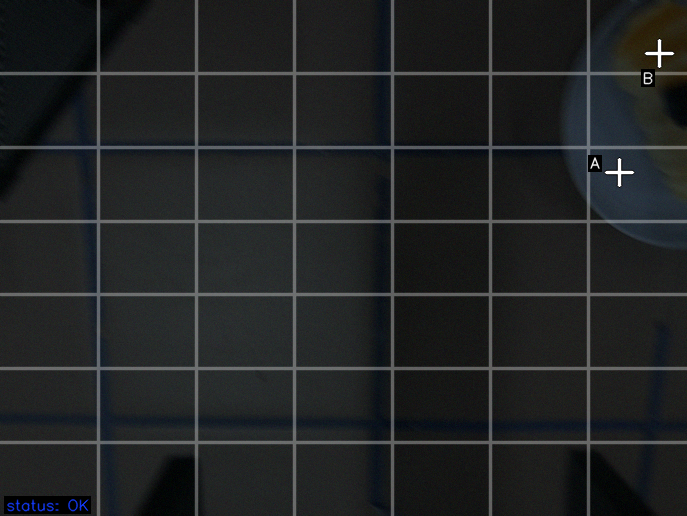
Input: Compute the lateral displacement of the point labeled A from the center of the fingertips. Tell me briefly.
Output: Estimate: 0.213 m right.
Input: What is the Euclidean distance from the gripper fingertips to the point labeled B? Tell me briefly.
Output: Around 0.388 m, I'd say.
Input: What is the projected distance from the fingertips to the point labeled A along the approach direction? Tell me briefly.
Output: Around 0.328 m forward.
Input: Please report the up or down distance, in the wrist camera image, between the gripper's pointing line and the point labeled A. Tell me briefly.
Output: Moving 0.084 m up aligns it.
